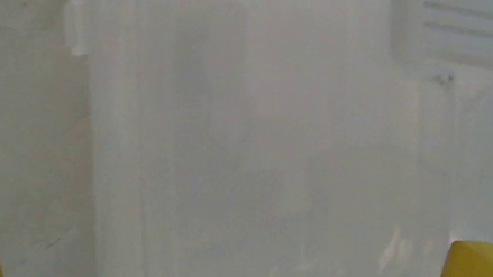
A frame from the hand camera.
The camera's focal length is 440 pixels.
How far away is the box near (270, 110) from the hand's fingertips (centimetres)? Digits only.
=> 12.9
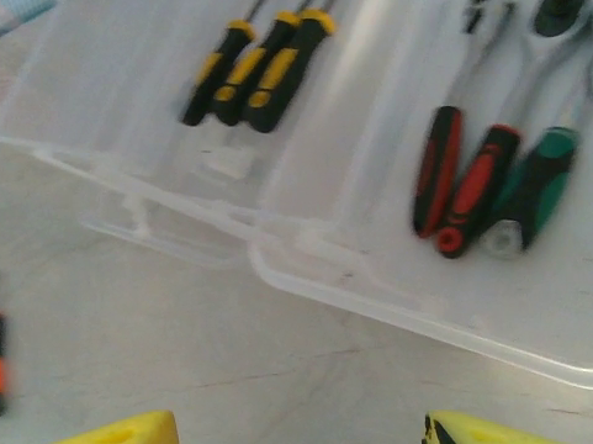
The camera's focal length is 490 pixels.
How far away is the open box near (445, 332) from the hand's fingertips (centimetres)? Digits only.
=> 14.7
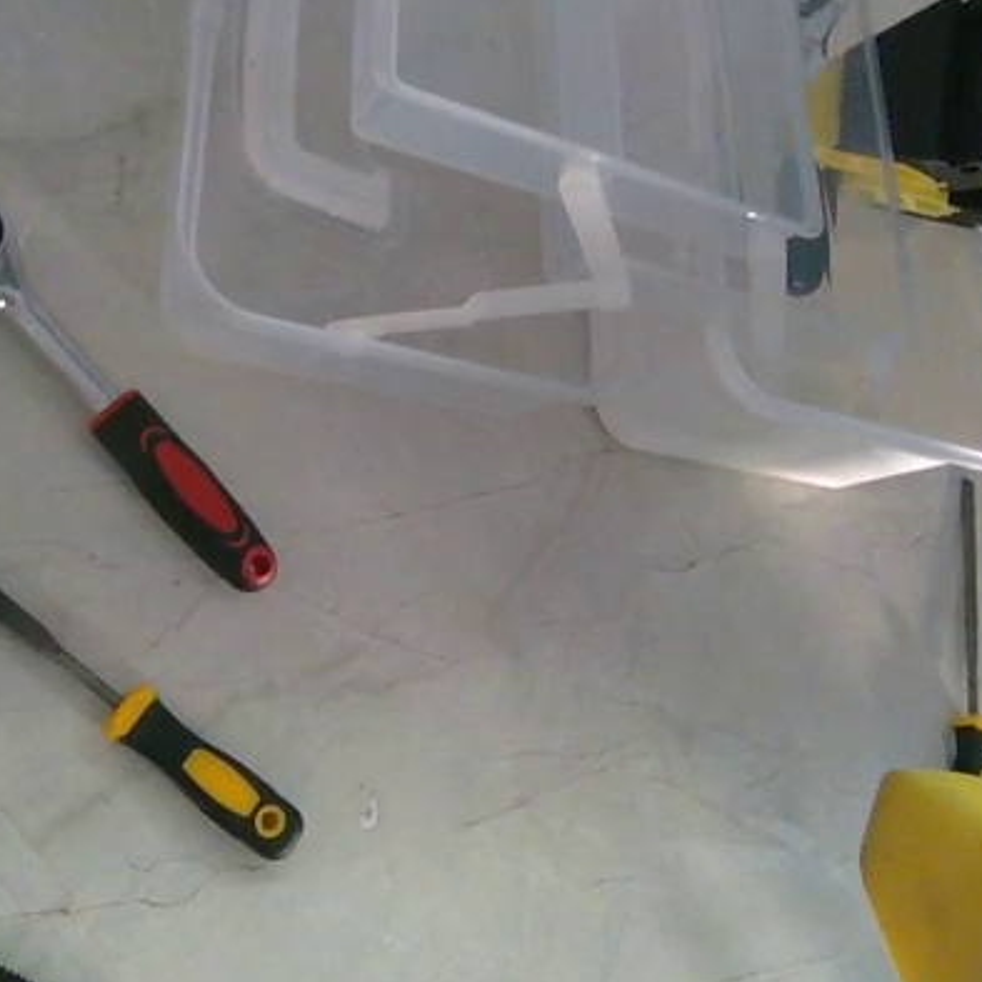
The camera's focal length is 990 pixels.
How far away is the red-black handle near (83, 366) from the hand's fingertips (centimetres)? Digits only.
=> 21.4
